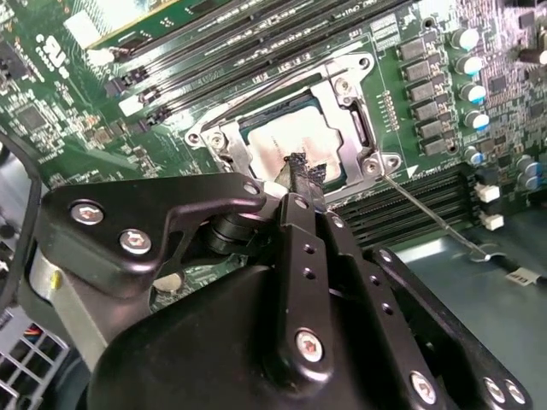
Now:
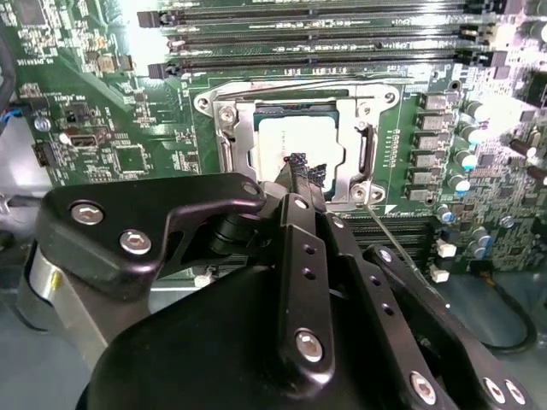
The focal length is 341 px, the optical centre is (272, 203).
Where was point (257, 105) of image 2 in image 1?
[240, 121]
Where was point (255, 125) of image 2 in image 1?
[245, 140]
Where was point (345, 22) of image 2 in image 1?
[290, 11]
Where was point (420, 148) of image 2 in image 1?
[417, 100]
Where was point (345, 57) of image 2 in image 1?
[302, 44]
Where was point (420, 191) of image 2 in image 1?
[435, 143]
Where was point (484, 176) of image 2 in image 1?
[503, 102]
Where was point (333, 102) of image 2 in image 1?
[309, 91]
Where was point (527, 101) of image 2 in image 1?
[519, 4]
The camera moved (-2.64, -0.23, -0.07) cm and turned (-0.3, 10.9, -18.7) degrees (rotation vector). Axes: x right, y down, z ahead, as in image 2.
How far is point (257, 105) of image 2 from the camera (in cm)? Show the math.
Match in image 1: (240, 121)
Lens distortion: small
Without the rotation = (240, 121) rotated by (0.3, -10.9, 18.7) degrees = (203, 100)
Disparity in x = 203 - 257 = -54 px
Pixels from centre = 203 - 272 = -69 px
Depth = (focal length · move right - pixels from centre · move ahead) / disparity = (341 · (-2.64) - (-69) · (-0.07)) / (-54) = (-900.24 - 4.83) / (-54) = -905.07 / (-54) = 16.8 cm
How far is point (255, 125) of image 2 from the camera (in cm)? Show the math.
Match in image 1: (245, 140)
Lens distortion: small
Without the rotation = (245, 140) rotated by (0.3, -10.9, 18.7) degrees = (202, 120)
Disparity in x = 202 - 255 = -53 px
Pixels from centre = 202 - 272 = -70 px
Depth = (focal length · move right - pixels from centre · move ahead) / disparity = (341 · (-2.64) - (-70) · (-0.07)) / (-53) = (-900.24 - 4.9) / (-53) = -905.14 / (-53) = 17.1 cm
